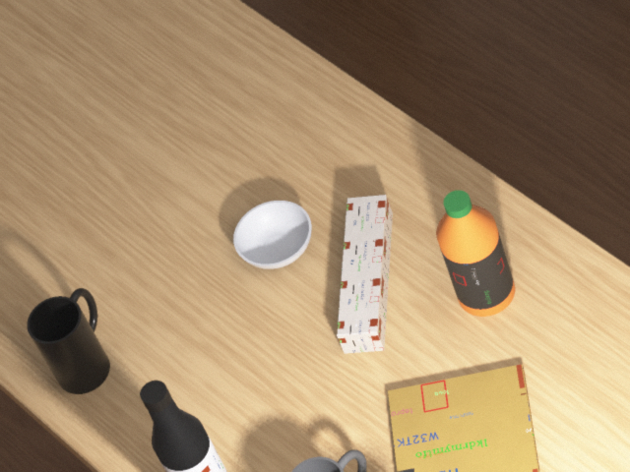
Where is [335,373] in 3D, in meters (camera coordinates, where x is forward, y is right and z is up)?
(2.878, 0.023, -0.160)

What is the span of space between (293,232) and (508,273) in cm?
29.8

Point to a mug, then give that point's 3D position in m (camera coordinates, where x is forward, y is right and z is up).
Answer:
(70, 341), at (2.867, -0.283, -0.122)

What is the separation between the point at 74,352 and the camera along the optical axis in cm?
288.3

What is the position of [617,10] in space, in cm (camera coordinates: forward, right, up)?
(390.8, 47.7, 35.6)

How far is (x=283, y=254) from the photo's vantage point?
2992 mm

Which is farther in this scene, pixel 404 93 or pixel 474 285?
pixel 404 93

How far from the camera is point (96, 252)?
10.067 ft

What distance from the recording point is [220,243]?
3.030 meters

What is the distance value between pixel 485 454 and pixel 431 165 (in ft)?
1.414

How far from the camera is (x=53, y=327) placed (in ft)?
9.631

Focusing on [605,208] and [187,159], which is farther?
[605,208]

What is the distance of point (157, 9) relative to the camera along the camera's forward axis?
328.6 centimetres

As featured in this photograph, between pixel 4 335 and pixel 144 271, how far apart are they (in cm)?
18.7

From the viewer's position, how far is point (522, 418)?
276.4 cm

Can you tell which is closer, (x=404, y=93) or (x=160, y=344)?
(x=160, y=344)

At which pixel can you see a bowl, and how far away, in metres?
(273, 234), 3.014 metres

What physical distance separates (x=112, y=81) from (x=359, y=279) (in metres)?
0.524

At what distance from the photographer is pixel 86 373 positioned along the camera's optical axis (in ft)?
9.574
